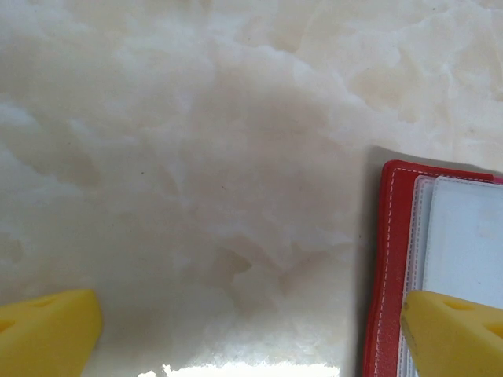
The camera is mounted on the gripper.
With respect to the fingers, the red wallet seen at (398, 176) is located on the right.
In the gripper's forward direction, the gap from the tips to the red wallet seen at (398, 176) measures 1.5 inches.
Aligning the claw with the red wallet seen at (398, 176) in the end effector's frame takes 2.2 inches right and 1.0 inches up.
